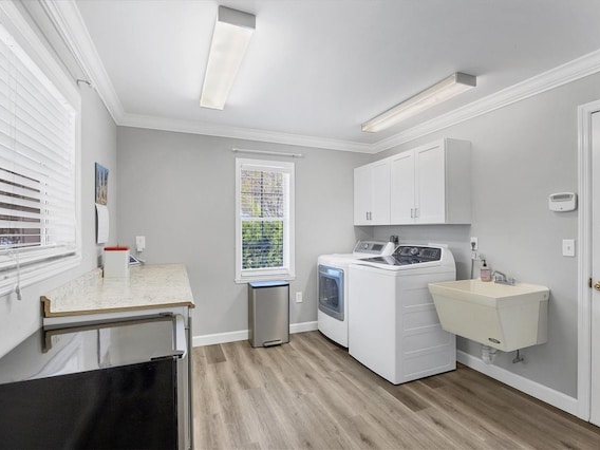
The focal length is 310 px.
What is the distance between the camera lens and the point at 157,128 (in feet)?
11.2

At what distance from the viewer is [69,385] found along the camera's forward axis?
934 millimetres

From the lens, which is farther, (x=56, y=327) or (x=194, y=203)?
(x=194, y=203)

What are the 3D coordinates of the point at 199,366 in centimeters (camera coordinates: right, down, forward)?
(-98, 136, 304)

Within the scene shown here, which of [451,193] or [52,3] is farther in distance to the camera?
[451,193]

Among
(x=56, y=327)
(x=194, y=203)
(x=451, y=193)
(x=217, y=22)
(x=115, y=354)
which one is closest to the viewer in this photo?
(x=115, y=354)

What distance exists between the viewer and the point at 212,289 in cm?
363

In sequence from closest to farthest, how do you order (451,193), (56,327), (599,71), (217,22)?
(56,327), (217,22), (599,71), (451,193)

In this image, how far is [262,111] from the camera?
3.18 metres

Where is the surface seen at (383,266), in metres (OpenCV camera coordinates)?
(0.75, 0.37, 2.81)

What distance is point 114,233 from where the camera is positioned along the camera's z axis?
10.3 feet

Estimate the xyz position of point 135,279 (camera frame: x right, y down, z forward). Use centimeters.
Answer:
(-118, 39, 226)

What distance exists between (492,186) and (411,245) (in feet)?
3.31

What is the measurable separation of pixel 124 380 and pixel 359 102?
2815 millimetres

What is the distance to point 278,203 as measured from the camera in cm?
408

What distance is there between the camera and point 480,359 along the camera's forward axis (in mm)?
2901

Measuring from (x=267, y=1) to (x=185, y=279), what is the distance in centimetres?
181

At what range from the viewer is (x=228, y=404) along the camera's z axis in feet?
7.88

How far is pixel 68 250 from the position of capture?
1.79 meters

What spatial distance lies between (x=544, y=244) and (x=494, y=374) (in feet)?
4.01

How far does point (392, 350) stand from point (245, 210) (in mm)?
2265

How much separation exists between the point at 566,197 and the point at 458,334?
50.9 inches

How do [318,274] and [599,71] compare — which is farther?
[318,274]
